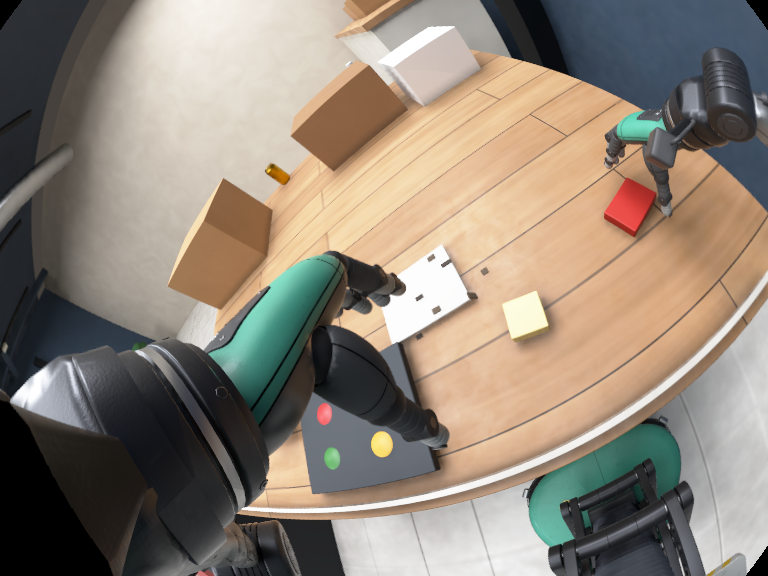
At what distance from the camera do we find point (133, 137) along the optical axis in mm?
2368

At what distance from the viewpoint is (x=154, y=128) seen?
243.8 centimetres

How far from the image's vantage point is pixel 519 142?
19.26 inches

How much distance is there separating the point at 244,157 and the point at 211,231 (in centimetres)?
320.1

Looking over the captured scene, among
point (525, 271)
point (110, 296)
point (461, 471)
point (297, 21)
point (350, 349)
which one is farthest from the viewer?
point (110, 296)

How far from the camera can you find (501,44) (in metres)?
1.206

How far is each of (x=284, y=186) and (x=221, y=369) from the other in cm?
142.6

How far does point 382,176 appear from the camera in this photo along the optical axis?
2.453 feet

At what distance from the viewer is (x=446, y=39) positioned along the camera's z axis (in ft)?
1.972

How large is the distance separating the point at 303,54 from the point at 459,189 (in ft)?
11.260

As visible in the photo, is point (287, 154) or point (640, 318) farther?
point (287, 154)

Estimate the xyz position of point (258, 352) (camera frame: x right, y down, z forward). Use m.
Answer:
(-0.038, 0.019, 0.076)

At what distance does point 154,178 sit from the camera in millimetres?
2965

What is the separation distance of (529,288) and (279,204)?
1.174 m

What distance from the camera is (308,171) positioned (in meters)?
1.162

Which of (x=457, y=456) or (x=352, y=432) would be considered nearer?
(x=457, y=456)

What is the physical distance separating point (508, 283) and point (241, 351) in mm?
406

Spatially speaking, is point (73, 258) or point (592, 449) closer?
point (592, 449)

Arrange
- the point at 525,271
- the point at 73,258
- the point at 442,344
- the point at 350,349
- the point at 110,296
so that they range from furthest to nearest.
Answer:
1. the point at 110,296
2. the point at 73,258
3. the point at 442,344
4. the point at 525,271
5. the point at 350,349

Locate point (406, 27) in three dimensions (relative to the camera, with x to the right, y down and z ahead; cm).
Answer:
(12.8, -148.4, 109.2)

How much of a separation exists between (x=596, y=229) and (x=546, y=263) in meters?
0.102

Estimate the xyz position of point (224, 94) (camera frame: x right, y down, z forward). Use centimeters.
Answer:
(-202.0, -245.1, 252.1)

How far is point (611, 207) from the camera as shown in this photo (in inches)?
12.22
